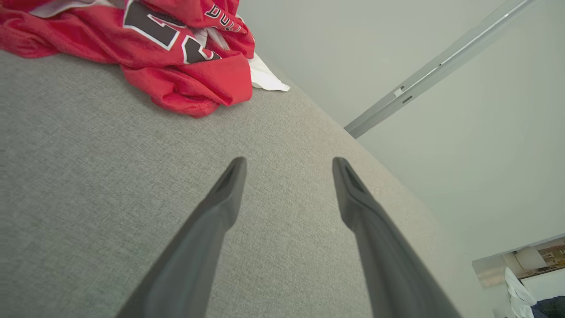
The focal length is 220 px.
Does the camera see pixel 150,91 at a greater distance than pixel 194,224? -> Yes.
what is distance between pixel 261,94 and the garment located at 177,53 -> 0.155 meters.
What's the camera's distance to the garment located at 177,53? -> 0.185 meters.
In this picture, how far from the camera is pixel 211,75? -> 0.213 meters.
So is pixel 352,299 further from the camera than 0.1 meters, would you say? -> Yes.
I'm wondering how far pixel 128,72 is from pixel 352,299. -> 0.312 meters.
